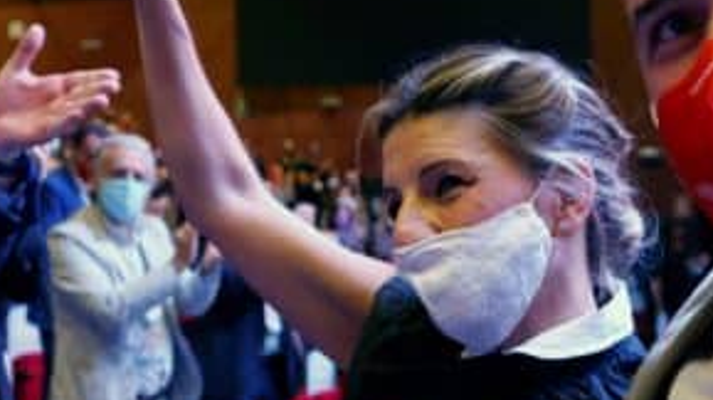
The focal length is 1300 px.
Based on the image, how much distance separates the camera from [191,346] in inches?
180

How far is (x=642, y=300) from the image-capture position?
6692 mm

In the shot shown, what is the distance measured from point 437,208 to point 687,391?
0.51m

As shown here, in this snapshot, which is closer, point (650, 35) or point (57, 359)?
point (650, 35)

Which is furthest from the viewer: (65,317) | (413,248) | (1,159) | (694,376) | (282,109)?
(282,109)

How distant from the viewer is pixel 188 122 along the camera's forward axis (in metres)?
1.50

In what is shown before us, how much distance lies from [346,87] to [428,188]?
10226 millimetres

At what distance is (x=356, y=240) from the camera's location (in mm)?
6846

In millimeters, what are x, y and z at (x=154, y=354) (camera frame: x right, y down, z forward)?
(-628, 477, 4052)

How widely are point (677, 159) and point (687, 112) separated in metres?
0.04

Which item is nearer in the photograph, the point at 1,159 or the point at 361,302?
the point at 361,302

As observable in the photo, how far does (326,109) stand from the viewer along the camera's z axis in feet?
38.2

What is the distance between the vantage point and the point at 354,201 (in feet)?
26.6

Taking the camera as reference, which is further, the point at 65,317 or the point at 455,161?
the point at 65,317

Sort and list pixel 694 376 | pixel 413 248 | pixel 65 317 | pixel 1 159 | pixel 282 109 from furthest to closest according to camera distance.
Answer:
pixel 282 109 → pixel 65 317 → pixel 1 159 → pixel 413 248 → pixel 694 376

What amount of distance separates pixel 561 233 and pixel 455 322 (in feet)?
0.67

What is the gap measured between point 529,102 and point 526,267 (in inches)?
8.1

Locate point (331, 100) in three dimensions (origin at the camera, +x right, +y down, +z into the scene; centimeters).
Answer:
(-22, -90, 1162)

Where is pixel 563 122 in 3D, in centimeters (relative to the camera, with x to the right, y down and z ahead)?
(23, -9, 142)

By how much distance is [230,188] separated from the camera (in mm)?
1517

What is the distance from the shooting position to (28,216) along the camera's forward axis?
6.01 ft

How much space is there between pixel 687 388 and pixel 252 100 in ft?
35.5

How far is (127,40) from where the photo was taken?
11.7 meters
